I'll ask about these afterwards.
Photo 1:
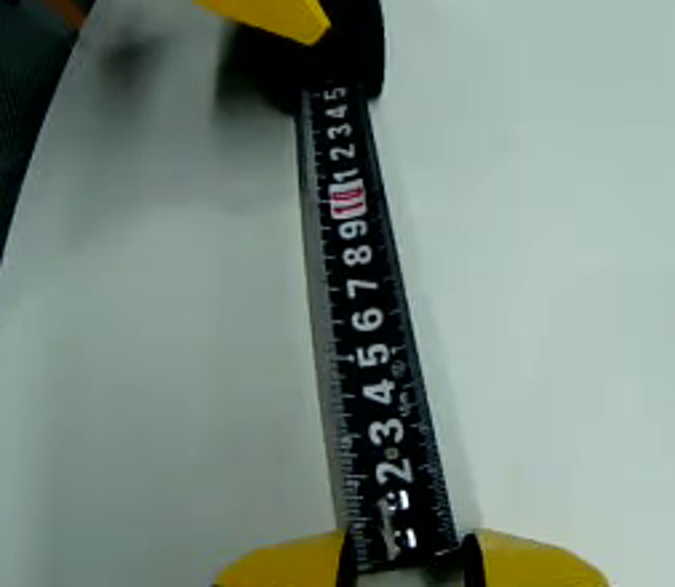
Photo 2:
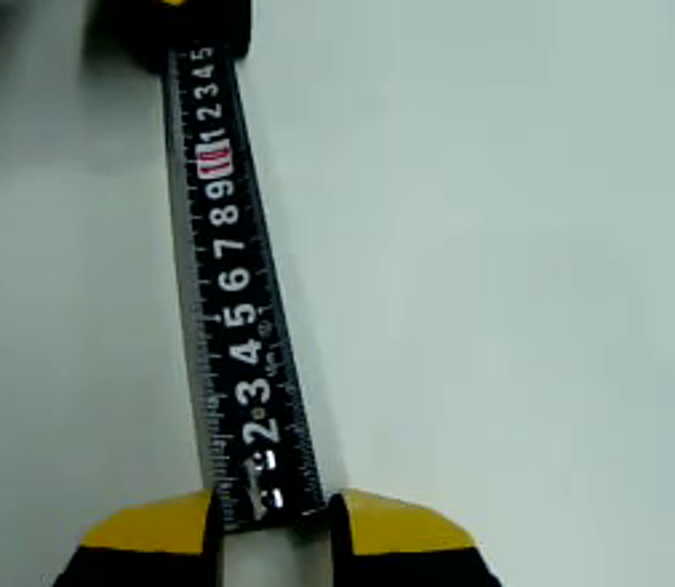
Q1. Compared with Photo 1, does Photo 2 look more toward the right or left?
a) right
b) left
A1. a) right

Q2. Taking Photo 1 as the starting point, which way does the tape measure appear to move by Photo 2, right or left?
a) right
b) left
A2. b) left

